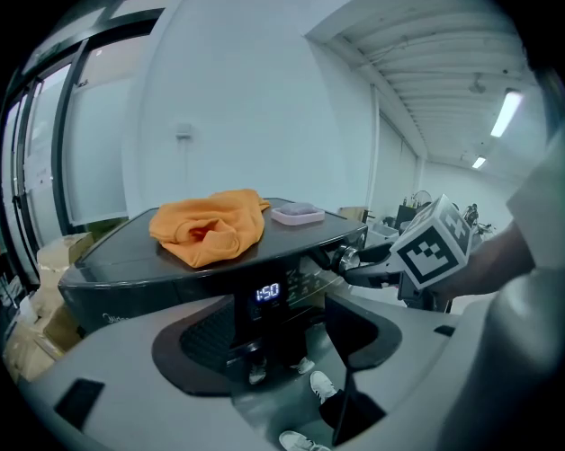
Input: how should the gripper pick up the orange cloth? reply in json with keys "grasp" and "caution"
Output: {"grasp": "pinch a raised fold near the middle and lift straight up", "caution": "avoid catching the pinkish item beside it"}
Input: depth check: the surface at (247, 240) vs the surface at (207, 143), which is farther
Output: the surface at (207, 143)
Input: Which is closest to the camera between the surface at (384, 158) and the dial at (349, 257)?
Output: the dial at (349, 257)
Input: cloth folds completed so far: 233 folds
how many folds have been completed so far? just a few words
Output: 233 folds
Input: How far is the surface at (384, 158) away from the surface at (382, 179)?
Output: 371 mm
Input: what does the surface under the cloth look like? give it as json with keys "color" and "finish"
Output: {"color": "dark grey or black", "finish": "smooth and slightly shiny"}
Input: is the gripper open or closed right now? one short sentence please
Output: the gripper is open.
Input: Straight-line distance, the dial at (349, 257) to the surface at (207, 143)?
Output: 904 mm
